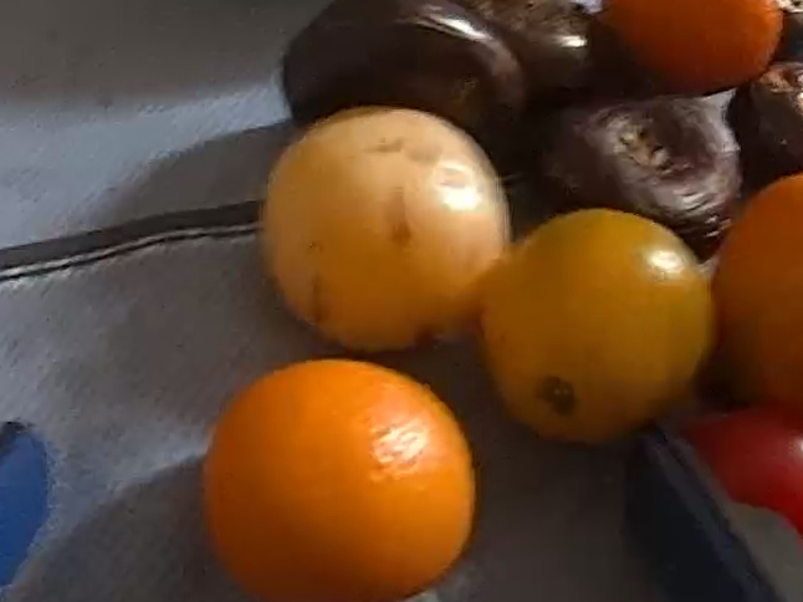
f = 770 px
Left/right direction to push the small red tomato @ (776, 480) to the pale round fruit @ (380, 223): left.
The pale round fruit @ (380, 223) is the target; the vertical direction the small red tomato @ (776, 480) needs to travel in the image is up.
